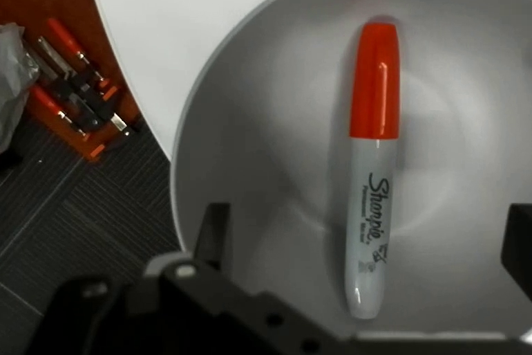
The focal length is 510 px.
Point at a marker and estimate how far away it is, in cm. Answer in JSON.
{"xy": [374, 174], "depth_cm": 23.0}
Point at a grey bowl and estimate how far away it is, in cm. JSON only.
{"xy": [492, 90], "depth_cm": 23.1}
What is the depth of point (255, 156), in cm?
24.0
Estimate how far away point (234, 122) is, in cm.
21.7
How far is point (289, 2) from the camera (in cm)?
17.9
